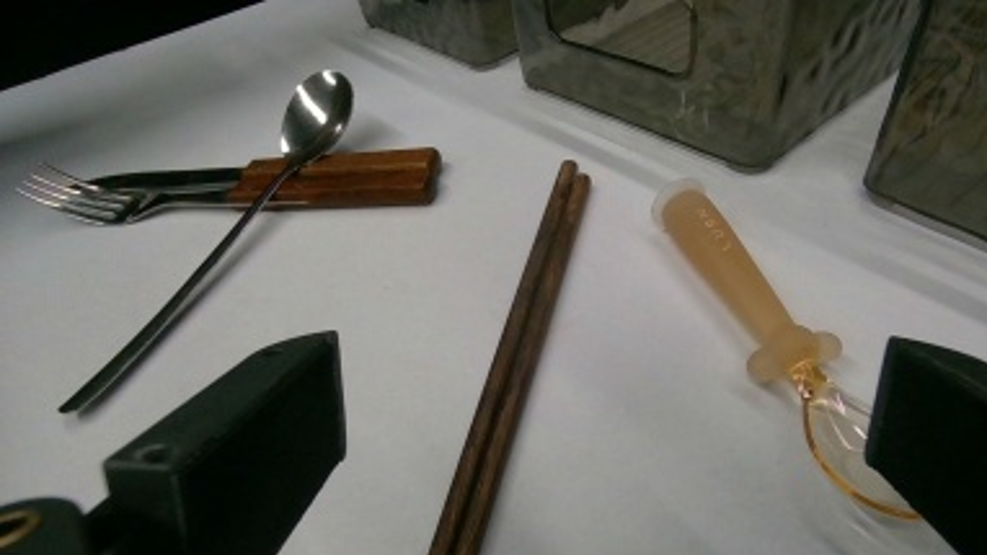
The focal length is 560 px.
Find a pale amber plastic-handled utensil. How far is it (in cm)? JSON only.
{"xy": [791, 354], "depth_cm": 15.2}
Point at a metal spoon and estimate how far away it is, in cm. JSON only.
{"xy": [321, 104], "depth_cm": 26.4}
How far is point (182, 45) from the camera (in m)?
0.44
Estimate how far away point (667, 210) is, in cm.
20.1
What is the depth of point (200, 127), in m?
0.33
